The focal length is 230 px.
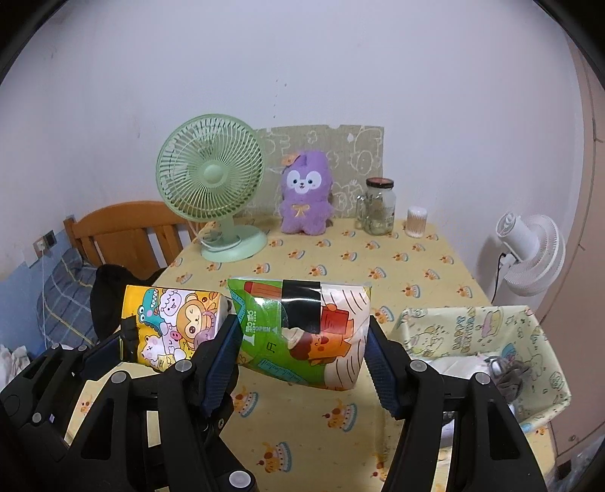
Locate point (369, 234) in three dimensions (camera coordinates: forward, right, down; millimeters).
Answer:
(598, 182, -70)

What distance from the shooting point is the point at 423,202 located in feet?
2.104

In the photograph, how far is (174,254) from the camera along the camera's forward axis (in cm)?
79.9

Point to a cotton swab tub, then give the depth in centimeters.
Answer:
(417, 223), 55.1 centimeters

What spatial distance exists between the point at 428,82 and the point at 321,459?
835 millimetres

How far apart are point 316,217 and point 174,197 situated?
345 millimetres

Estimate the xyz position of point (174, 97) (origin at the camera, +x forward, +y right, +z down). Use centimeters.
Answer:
(52.0, -40.0, -51.6)

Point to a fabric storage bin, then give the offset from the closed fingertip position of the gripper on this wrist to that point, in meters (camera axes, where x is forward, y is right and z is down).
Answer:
(480, 325), offset (0.080, 0.213, 0.041)

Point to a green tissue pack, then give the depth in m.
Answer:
[302,333], 0.100 m

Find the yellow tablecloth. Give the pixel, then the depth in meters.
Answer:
(397, 265), 0.467 meters

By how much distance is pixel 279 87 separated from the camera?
0.512 metres

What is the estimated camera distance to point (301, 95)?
52.0cm

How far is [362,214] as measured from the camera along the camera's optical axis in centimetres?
59.2

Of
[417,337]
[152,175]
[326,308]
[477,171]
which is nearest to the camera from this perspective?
[326,308]

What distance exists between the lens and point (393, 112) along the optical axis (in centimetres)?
51.6

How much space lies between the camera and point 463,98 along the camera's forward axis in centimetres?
44.1

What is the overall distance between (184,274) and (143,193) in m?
0.481

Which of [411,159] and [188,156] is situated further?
[411,159]

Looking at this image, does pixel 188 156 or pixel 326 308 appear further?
pixel 188 156

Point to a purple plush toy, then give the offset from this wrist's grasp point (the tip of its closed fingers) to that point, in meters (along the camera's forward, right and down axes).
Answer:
(306, 193), offset (0.440, 0.013, -0.205)

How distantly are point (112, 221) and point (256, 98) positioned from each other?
76.9cm

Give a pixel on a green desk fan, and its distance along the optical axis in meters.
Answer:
(211, 189), 0.395 meters

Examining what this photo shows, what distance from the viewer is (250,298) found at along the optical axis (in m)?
0.105
